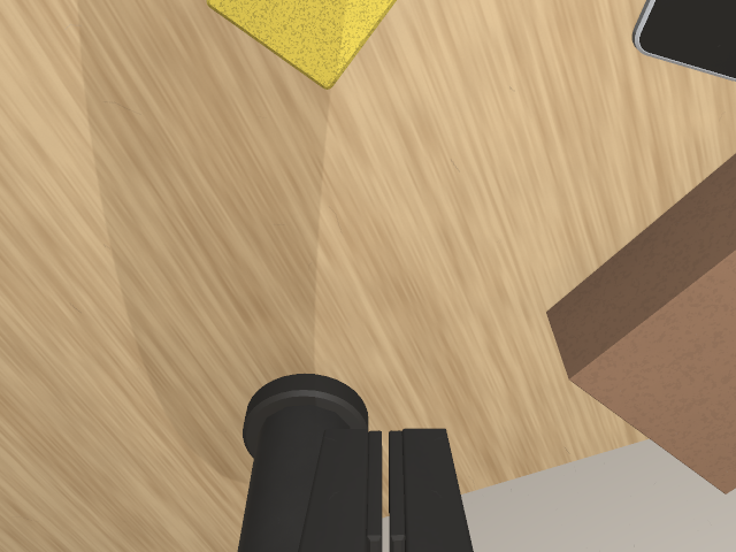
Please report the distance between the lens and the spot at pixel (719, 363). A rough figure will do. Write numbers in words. Forty-three centimetres.
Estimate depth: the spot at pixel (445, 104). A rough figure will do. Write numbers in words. Forty-one centimetres.
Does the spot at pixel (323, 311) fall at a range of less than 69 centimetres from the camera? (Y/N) Y.
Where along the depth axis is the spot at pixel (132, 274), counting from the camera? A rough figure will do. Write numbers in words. Forty-eight centimetres.
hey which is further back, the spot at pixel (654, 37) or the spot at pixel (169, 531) The spot at pixel (169, 531).
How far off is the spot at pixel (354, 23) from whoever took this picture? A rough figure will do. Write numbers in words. Thirty-six centimetres.
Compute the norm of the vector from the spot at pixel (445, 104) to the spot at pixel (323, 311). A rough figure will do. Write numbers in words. Sixteen centimetres.
